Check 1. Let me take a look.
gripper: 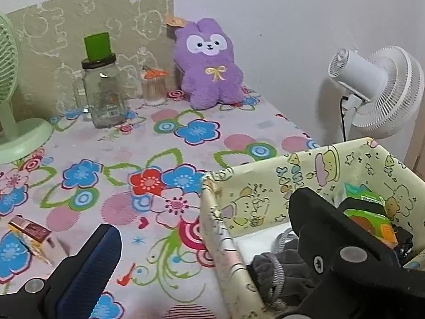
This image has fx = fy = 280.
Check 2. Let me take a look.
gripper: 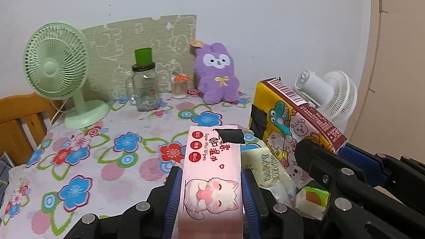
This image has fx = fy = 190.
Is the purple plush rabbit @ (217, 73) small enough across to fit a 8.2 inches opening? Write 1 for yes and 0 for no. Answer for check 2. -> 1
